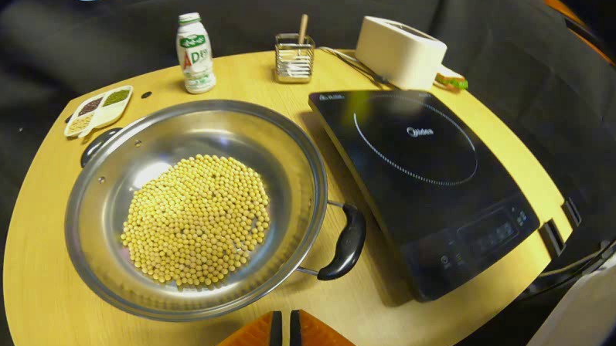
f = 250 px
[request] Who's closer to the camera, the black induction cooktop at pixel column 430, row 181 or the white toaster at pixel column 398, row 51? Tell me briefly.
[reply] Pretty sure it's the black induction cooktop.
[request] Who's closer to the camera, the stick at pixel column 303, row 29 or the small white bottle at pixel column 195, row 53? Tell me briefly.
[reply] Pretty sure it's the small white bottle.
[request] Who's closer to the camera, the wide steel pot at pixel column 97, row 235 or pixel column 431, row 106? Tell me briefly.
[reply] Pretty sure it's the wide steel pot at pixel column 97, row 235.
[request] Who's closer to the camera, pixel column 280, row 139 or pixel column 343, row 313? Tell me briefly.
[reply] Pretty sure it's pixel column 343, row 313.
